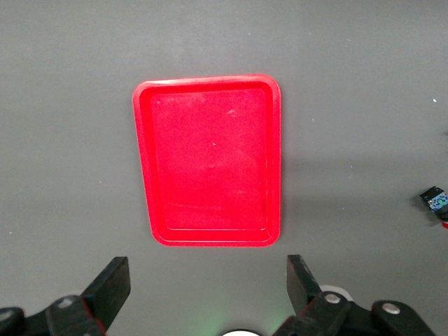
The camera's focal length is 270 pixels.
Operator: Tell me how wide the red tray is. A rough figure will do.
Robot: 271 millimeters
